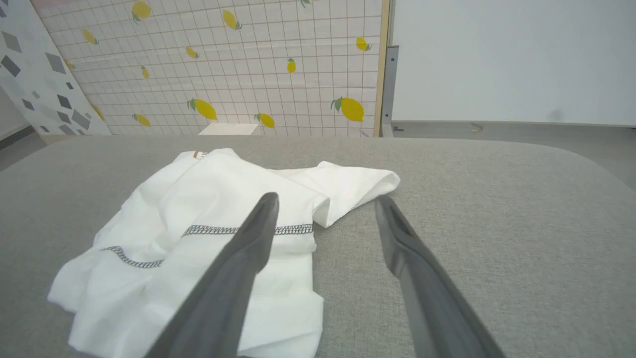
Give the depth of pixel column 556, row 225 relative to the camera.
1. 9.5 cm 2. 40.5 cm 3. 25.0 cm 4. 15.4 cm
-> 3
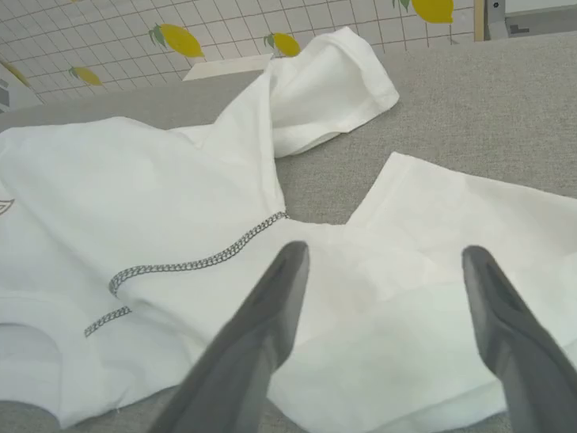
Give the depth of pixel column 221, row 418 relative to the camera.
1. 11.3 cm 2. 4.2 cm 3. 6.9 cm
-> 3
